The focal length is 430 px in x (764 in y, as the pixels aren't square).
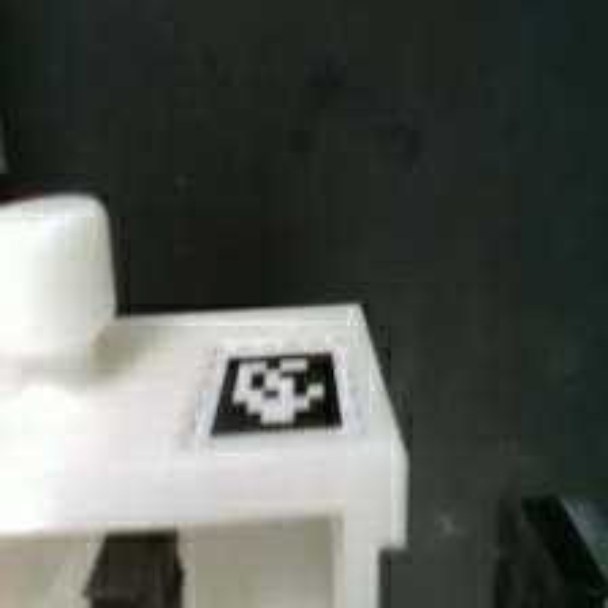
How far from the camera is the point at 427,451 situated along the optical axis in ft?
0.529

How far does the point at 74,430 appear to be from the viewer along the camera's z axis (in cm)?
6.4

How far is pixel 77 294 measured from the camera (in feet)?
0.223

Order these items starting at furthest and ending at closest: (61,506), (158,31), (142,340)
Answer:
(158,31) > (142,340) > (61,506)

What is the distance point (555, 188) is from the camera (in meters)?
0.146

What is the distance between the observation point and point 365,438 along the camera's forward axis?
61 millimetres

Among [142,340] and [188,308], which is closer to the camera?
[142,340]

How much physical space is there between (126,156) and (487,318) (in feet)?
0.419

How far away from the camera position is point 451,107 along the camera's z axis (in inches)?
5.55

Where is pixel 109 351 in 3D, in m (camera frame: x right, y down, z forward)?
(-0.039, 0.006, 0.085)

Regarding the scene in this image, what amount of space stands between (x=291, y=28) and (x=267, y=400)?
87 millimetres

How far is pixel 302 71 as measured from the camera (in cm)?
13.8

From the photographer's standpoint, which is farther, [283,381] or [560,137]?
[560,137]

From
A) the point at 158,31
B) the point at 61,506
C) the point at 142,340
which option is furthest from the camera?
the point at 158,31

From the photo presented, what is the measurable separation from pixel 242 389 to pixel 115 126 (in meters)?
0.093

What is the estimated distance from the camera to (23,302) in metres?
0.065

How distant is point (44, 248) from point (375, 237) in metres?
0.104

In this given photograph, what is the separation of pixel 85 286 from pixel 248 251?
0.080m

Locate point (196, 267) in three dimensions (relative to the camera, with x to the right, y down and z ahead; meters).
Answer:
(-0.038, -0.006, 0.148)

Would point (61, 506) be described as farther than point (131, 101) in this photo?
No

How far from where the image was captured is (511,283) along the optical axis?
0.151m

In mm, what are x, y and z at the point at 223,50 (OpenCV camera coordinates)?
(-27, -45, 137)

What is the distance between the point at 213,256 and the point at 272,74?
4.0 centimetres
